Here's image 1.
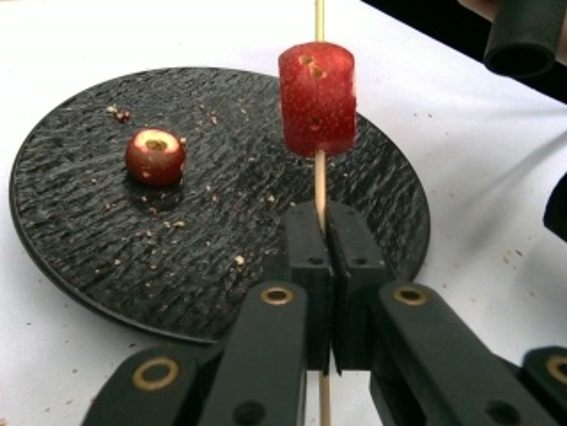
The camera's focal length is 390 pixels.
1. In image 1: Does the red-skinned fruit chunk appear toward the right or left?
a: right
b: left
b
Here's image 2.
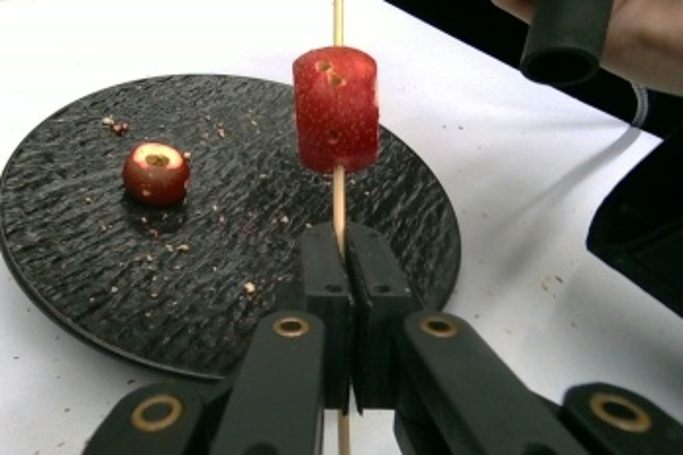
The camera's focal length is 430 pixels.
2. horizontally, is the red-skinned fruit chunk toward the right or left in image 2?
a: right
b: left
b
